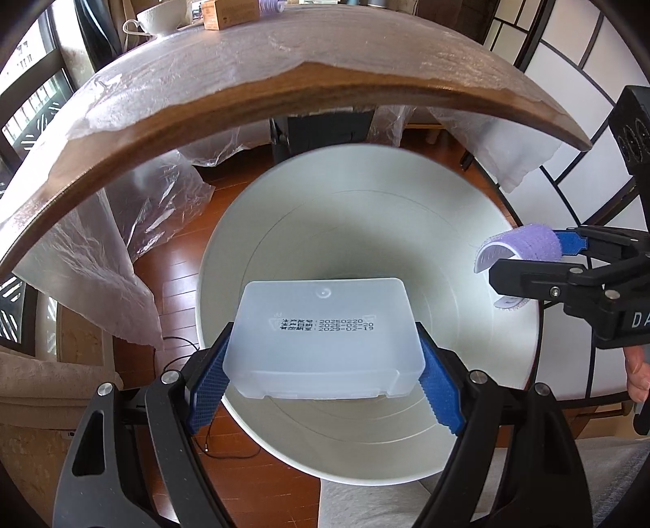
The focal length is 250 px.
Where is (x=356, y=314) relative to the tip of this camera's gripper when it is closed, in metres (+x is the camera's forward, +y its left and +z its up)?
(-0.029, -0.014, 0.015)

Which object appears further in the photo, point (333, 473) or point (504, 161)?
point (504, 161)

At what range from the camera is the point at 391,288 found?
0.110 meters

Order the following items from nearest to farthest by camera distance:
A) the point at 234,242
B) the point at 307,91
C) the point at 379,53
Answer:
1. the point at 307,91
2. the point at 379,53
3. the point at 234,242

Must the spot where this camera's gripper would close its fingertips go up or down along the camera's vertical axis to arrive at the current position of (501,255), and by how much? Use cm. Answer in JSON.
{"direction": "up", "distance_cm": 4.1}

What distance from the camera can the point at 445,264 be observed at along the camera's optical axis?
0.270 metres

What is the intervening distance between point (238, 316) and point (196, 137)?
0.081 meters

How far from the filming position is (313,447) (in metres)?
0.129

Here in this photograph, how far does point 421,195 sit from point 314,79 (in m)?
0.177

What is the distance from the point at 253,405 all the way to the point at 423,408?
0.161 metres

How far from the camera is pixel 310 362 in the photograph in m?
0.087

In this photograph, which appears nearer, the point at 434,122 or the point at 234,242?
the point at 234,242

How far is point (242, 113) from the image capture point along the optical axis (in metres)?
0.089

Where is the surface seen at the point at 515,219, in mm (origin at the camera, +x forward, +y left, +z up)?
(968, -962, 232)

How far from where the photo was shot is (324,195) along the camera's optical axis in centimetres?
23.1

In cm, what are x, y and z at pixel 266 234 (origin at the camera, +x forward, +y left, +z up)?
(21.8, 5.1, 2.7)

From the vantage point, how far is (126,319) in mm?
306

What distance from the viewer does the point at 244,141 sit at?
562 mm

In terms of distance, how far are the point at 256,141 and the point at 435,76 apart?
1.932ft

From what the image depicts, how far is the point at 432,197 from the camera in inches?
9.06

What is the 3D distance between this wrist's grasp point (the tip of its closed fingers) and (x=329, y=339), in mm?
38

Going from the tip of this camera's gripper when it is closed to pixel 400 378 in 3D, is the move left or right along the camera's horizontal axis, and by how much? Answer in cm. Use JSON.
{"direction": "right", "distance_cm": 2.9}

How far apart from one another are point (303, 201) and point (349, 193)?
0.047 meters

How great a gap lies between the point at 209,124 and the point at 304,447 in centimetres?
18.1

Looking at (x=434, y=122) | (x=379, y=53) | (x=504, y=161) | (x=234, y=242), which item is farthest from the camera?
(x=434, y=122)

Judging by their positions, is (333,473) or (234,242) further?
(234,242)

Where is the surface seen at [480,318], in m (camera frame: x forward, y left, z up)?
(0.227, -0.170, -0.056)
